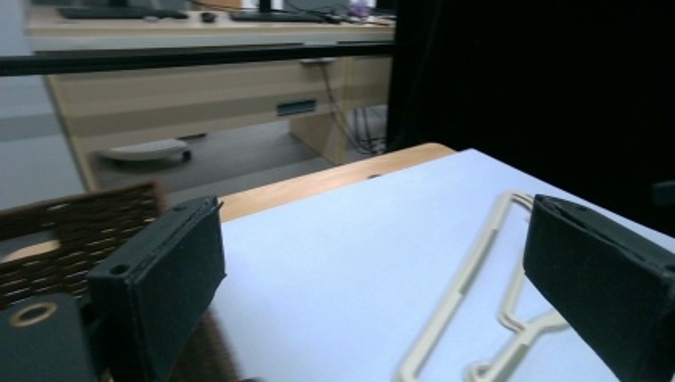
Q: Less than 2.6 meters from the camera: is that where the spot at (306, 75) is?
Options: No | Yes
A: Yes
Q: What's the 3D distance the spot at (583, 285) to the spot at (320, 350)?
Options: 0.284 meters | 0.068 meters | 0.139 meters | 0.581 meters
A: 0.284 meters
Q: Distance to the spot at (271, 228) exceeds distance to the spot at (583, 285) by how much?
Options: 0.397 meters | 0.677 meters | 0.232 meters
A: 0.397 meters
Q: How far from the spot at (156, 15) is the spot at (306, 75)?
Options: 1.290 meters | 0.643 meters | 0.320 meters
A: 0.643 meters
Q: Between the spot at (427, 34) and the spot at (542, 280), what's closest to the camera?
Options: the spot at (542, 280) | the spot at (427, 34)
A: the spot at (542, 280)
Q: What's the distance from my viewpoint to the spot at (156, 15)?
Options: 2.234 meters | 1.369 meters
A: 1.369 meters
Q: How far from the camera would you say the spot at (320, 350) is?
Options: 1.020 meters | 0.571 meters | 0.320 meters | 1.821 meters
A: 0.320 meters
